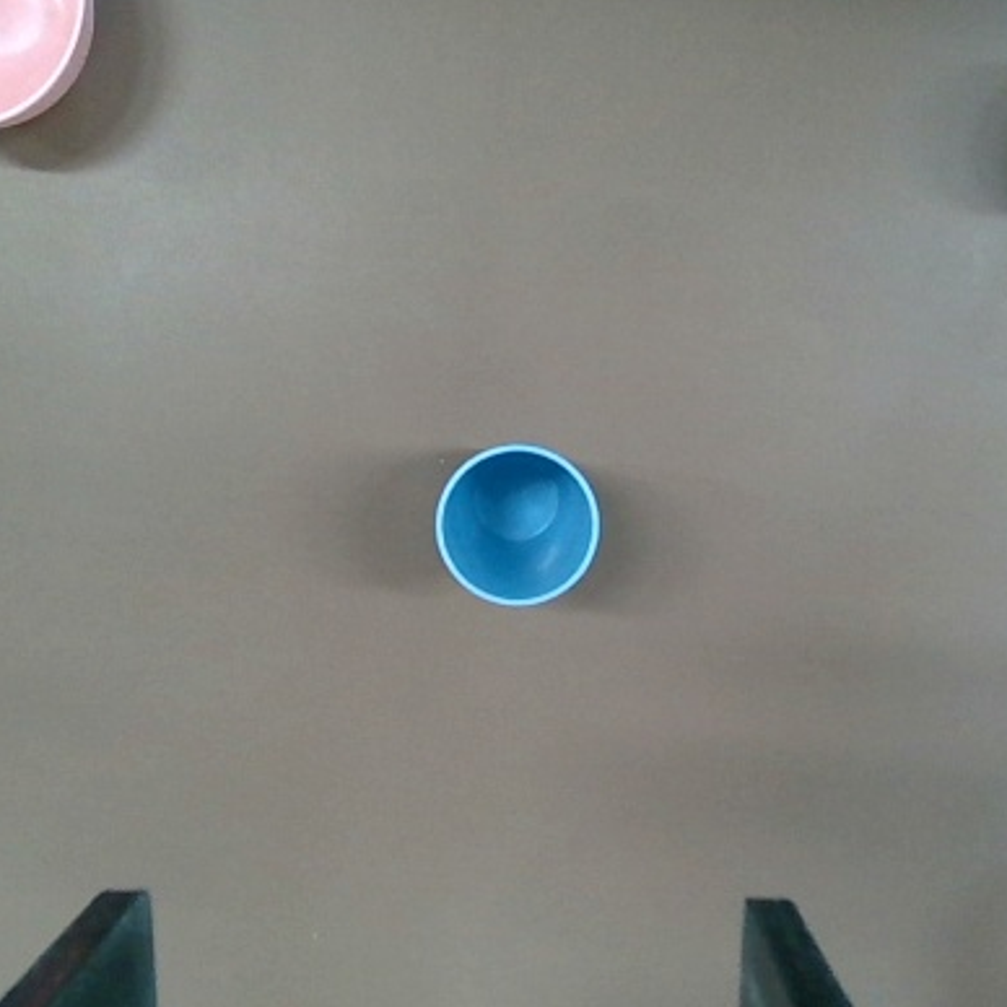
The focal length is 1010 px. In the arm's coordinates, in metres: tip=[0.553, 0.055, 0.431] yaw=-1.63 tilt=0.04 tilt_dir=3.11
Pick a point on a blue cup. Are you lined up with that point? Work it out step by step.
Blue cup: at (520, 525)
Going straight down, the gripper lands at: (495, 558)
Offset right in the image: about 0.014 m
Offset up in the image: about 0.012 m
Image right, in the arm's axes = (cos(yaw), sin(yaw)) = (cos(-1.63), sin(-1.63)) = (-0.059, -0.998)
Image up, in the arm's axes = (-sin(yaw), cos(yaw)) = (0.998, -0.059)
Move = offset right * image right + offset up * image up = 0.014 * (-0.059, -0.998) + 0.012 * (0.998, -0.059) = (0.011, -0.015) m
Target = tip + move = (0.553, 0.055) + (0.011, -0.015) = (0.564, 0.040) m
Length of the move = sqrt(0.011^2 + (-0.015)^2) = 0.019 m
Lined up (within 0.02 m)? 0.019 < 0.02, so yes
